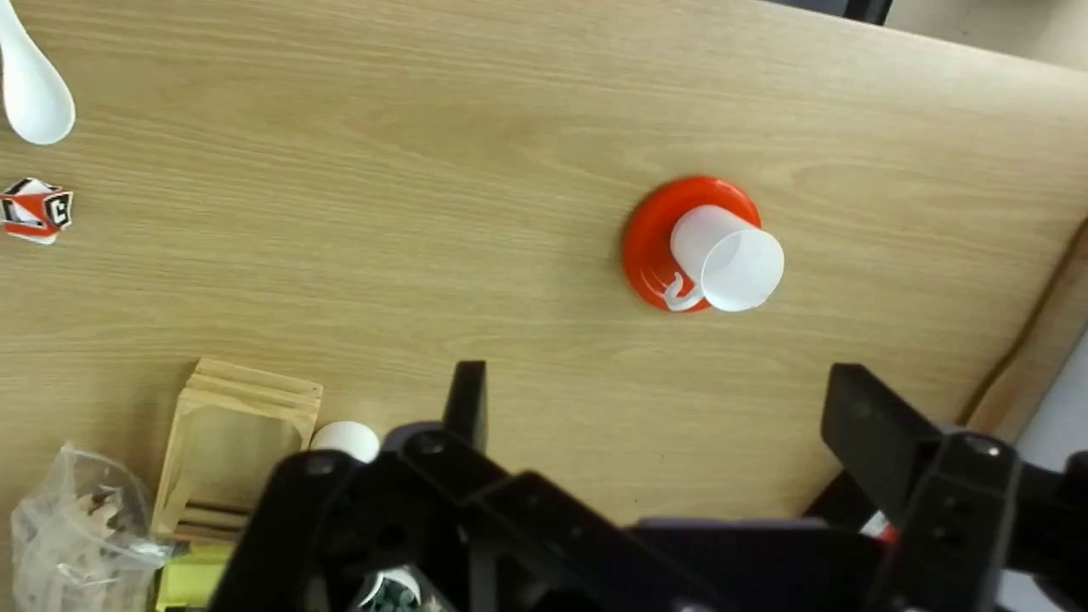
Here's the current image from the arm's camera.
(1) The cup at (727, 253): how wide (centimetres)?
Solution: 7.1
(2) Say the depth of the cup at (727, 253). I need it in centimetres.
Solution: 52.3
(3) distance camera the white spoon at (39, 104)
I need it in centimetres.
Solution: 46.1
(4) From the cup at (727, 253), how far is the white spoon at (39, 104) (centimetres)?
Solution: 53.9
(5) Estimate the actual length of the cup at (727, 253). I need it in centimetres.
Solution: 10.3
